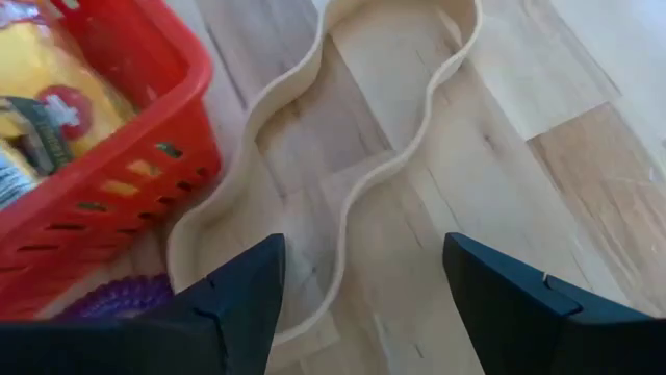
Which way and how far, horizontally and vertically, to line the fingers up with the red basket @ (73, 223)? Report lengths in cm. Leave out the unit. Use signs: + is right and up.
=> [-6.9, 2.3]
Compute the x-y correction (gripper frame, no approach) needed to point the gripper at the purple coil. Report lengths in cm. Leave out the unit. Count right and up as positive.
=> [-7.5, -1.1]
